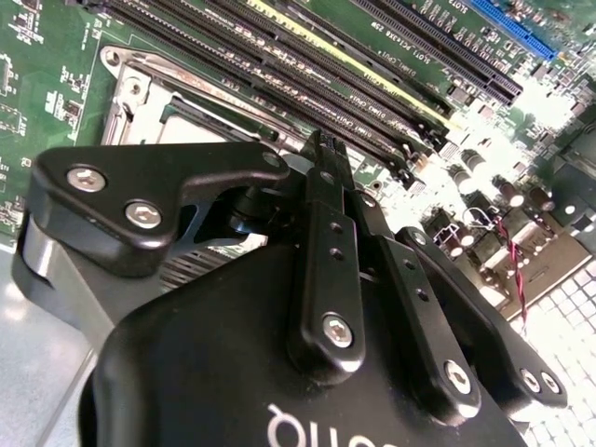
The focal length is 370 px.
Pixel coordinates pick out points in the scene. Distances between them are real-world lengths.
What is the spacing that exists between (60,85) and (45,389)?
5.18 inches

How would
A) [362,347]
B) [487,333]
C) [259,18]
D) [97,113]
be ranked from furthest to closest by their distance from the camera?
1. [97,113]
2. [259,18]
3. [487,333]
4. [362,347]

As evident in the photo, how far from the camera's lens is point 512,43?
0.144 meters

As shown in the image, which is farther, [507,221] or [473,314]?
[507,221]

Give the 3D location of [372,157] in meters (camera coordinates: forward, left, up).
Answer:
(0.169, -0.035, 0.029)

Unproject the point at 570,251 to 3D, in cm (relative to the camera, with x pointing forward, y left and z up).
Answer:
(16.6, -12.5, -1.4)

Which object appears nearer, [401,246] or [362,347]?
[362,347]

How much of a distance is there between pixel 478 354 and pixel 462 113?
0.105 metres

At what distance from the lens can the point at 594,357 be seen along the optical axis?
0.141 metres

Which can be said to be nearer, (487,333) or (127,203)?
(127,203)

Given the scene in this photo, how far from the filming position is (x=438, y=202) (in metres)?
0.186

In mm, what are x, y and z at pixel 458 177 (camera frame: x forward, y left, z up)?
(175, -77, 21)

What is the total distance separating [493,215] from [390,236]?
79 millimetres

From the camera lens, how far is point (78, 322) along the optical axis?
0.235 feet

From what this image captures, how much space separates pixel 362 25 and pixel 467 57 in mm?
42

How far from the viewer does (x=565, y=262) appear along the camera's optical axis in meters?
0.166

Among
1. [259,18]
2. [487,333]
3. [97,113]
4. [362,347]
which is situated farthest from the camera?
[97,113]

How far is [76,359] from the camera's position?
0.174m

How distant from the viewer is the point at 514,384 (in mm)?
86

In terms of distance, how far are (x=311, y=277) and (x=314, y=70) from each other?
0.102m

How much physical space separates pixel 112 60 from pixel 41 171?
0.329ft

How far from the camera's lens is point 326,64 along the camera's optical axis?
0.147m

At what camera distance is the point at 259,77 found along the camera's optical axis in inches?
5.90
